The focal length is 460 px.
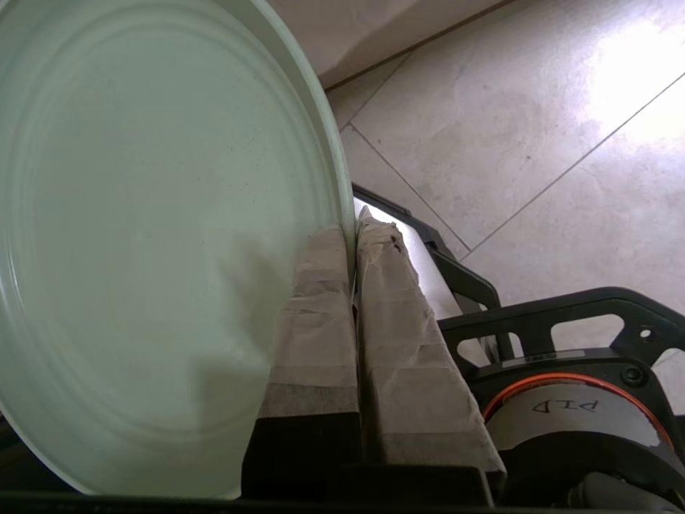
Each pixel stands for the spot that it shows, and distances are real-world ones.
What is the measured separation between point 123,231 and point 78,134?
1.90 inches

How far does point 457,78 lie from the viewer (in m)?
0.801

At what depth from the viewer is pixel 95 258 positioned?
0.217m

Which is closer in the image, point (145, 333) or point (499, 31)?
point (145, 333)

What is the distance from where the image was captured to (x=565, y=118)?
761 mm

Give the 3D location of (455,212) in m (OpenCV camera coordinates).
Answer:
(0.200, -0.079, 0.835)

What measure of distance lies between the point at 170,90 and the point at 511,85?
2.352ft

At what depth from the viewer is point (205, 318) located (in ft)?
0.684

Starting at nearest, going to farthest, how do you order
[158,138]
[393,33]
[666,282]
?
1. [158,138]
2. [393,33]
3. [666,282]

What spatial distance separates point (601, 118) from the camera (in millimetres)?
746

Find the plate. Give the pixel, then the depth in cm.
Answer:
(140, 250), 21.2 cm

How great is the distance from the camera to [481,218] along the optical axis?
2.700ft

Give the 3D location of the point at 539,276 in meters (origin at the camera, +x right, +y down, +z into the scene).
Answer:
(0.337, 0.034, 0.808)

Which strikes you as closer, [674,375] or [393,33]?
[393,33]

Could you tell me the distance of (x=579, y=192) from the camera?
0.771m

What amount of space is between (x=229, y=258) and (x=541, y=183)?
0.708 meters

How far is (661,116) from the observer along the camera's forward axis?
72.2 centimetres

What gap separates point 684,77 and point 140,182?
0.811 metres
